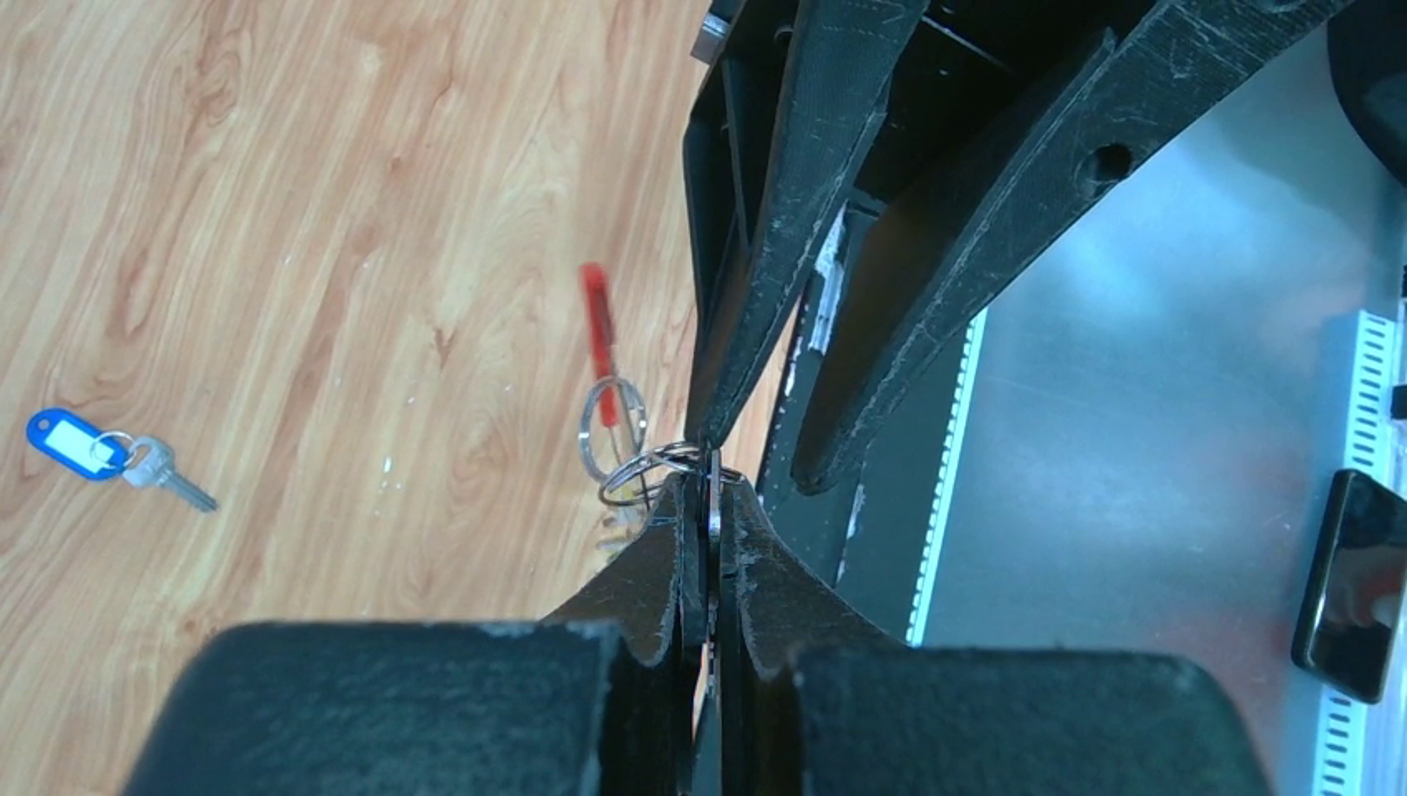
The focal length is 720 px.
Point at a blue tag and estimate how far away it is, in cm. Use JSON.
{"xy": [60, 431], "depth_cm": 36.0}
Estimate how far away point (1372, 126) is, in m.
0.59
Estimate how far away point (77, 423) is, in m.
0.36
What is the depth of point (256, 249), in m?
0.40
